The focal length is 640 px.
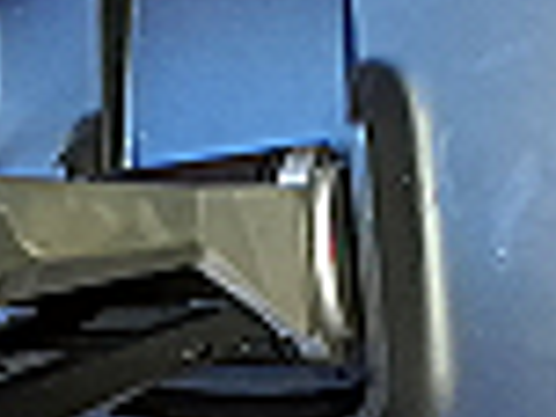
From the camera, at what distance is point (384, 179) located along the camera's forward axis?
0.404 metres

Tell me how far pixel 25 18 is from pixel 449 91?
34.0 centimetres

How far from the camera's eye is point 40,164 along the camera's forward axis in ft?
1.612

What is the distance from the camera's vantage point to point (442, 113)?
402 millimetres

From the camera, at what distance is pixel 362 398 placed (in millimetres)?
391

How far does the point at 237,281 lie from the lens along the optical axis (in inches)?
10.86

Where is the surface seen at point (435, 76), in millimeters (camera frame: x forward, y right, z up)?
(406, 94, 79)

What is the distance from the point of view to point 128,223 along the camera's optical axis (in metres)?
0.204

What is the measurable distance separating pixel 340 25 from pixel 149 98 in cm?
15.3

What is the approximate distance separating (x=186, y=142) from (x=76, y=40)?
12.3cm

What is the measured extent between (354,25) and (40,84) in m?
0.251

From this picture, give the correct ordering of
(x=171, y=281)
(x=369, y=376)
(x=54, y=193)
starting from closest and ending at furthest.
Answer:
(x=54, y=193), (x=171, y=281), (x=369, y=376)

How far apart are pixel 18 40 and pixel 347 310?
0.356 m

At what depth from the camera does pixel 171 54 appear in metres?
0.500

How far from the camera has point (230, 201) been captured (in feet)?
0.901

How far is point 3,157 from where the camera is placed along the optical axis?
504mm

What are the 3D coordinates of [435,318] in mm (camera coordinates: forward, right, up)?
(389, 92, -65)

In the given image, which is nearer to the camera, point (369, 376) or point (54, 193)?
point (54, 193)

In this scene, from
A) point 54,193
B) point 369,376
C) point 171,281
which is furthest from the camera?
point 369,376

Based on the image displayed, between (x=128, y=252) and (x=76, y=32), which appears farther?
(x=76, y=32)

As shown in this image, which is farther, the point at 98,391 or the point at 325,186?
the point at 325,186

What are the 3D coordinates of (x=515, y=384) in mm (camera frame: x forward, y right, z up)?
(373, 133, -99)
